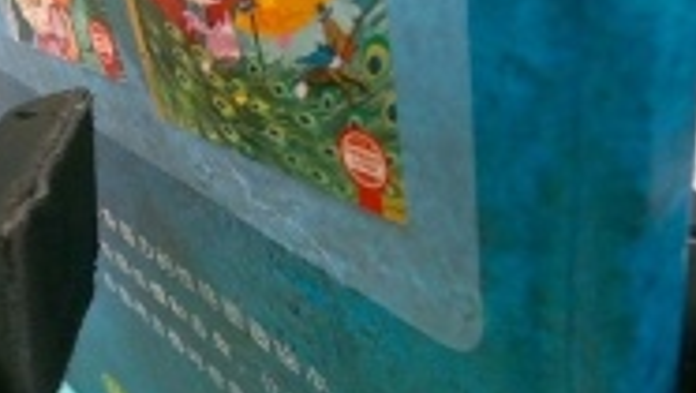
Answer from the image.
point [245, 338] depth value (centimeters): 12.3
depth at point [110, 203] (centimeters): 13.9
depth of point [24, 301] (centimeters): 7.1
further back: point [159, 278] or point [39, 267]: point [159, 278]
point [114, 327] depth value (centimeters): 17.9
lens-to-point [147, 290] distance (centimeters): 14.9
